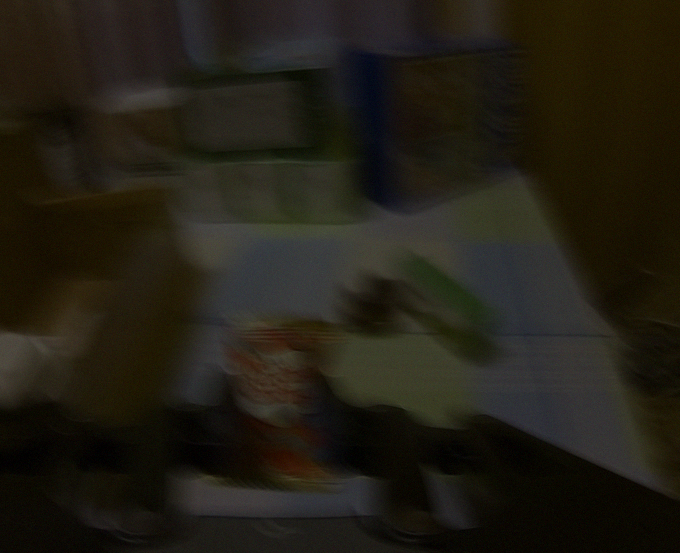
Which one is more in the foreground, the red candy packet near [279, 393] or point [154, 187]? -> red candy packet near [279, 393]
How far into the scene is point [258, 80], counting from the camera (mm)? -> 570
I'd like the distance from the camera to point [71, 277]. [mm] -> 585
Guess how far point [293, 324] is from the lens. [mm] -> 159
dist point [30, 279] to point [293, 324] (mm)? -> 521
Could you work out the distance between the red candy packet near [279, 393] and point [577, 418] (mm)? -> 351
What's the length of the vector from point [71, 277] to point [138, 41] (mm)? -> 1333
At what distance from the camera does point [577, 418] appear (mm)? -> 378
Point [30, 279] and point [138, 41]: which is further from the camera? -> point [138, 41]
